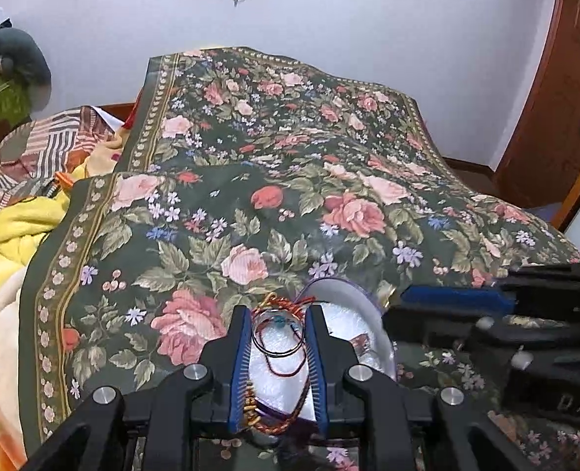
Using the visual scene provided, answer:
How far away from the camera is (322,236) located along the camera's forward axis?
242 mm

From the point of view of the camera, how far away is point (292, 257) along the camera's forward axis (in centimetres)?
23.3

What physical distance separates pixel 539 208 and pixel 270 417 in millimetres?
1970

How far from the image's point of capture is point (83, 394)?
132 mm

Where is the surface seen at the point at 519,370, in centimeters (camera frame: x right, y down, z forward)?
(7.0, 4.0, 6.5)

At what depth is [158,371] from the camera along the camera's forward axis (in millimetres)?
155

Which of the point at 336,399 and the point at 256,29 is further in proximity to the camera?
the point at 256,29

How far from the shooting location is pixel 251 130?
1.807 ft

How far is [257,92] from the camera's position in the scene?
0.64m

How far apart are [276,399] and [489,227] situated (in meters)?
0.32

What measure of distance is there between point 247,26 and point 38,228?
132.7 centimetres

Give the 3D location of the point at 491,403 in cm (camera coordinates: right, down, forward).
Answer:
(15.4, 12.6, 16.4)

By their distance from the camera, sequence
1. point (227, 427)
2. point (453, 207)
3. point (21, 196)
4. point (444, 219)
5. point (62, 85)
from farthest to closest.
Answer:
point (62, 85)
point (21, 196)
point (453, 207)
point (444, 219)
point (227, 427)

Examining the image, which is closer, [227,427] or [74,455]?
[74,455]

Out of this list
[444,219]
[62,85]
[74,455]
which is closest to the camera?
[74,455]

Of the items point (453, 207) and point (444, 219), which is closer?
point (444, 219)

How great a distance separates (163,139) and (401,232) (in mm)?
387

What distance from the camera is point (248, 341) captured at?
0.328 feet

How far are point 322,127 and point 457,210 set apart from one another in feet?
1.14

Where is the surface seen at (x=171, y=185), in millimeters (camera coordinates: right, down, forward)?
(-113, -48, 272)

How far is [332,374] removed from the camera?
0.08m

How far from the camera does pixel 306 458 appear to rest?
13.3 cm

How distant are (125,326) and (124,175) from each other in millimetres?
183
